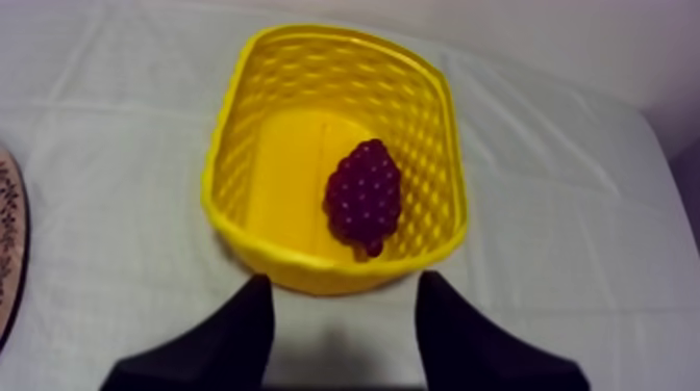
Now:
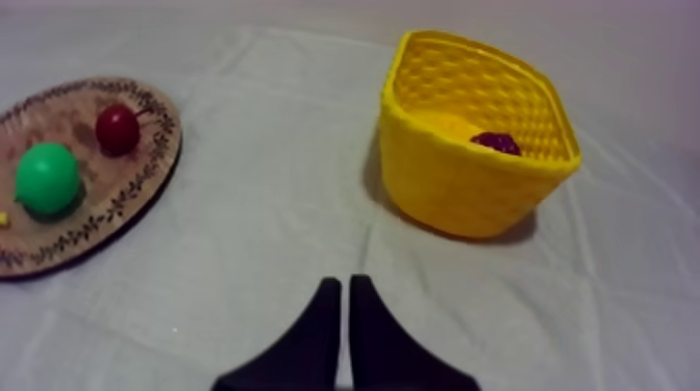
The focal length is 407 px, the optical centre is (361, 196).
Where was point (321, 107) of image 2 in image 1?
[169, 128]
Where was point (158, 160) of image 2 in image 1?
[10, 250]
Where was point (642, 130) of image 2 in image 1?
[566, 81]
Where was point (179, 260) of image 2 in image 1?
[56, 369]
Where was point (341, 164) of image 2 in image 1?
[191, 215]
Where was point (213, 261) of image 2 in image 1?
[84, 366]
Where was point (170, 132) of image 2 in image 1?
[14, 207]
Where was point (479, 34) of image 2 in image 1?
out of view
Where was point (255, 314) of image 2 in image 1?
out of view
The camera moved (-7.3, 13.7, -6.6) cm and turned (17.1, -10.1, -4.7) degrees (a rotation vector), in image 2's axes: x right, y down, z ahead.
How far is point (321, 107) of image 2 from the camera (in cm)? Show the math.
Match in image 1: (169, 128)
Lens distortion: too large to triangulate
Estimated depth ≈ 46.0 cm
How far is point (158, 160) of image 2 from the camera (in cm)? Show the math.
Match in image 1: (10, 250)
Lens distortion: too large to triangulate
Estimated depth ≈ 34.4 cm
